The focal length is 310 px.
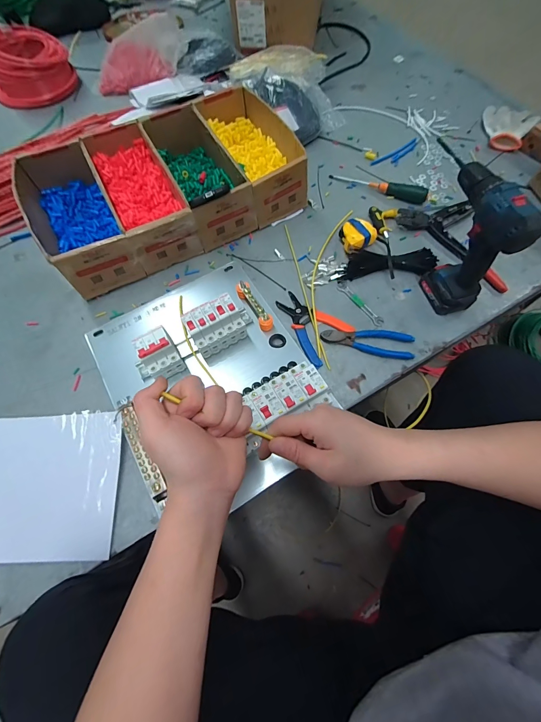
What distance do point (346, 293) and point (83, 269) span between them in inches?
19.38

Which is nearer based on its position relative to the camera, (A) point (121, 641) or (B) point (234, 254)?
(A) point (121, 641)

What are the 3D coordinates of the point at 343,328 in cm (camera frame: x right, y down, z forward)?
(13.7, -6.2, 58.6)

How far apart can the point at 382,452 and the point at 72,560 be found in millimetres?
448

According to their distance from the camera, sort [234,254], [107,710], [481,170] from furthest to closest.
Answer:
[234,254] → [481,170] → [107,710]

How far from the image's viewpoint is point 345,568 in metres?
0.808

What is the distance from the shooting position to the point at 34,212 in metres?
0.630

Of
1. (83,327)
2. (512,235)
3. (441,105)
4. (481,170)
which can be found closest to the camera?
(512,235)

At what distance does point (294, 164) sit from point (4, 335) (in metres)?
0.655

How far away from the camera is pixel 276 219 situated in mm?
699

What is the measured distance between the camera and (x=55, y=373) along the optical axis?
1.866ft

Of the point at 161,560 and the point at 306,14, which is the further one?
the point at 306,14

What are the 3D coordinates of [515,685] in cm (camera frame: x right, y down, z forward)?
(24.3, 32.1, 31.4)

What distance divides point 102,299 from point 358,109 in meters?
0.857

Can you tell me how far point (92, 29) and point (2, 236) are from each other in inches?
40.21

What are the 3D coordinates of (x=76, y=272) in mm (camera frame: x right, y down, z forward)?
(-348, -160, 568)

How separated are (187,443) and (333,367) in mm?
348

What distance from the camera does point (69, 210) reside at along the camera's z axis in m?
0.699

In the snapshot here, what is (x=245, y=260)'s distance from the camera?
0.668 metres

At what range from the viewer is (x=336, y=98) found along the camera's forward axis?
0.949 meters

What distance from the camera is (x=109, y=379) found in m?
0.552

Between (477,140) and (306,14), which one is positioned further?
(306,14)

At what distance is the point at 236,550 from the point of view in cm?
81.6
